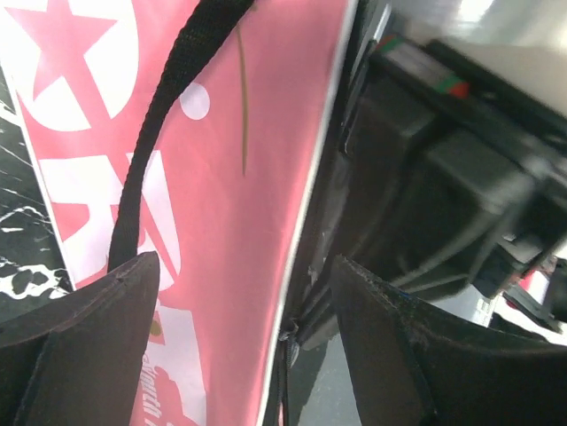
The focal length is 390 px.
In the displayed image, does the pink cover located at (213, 151) lie down or up relative to the strap located at (191, 42)? Answer: Down
Can you say whether moving the gripper left would take it toward the pink cover located at (213, 151)? Answer: Yes
Determine whether the gripper lies to the right or left of the strap located at (191, 42) in image coordinates. Answer: Right
moving the gripper 13 centimetres forward: do the fingertips end up short of the strap located at (191, 42)? Answer: No
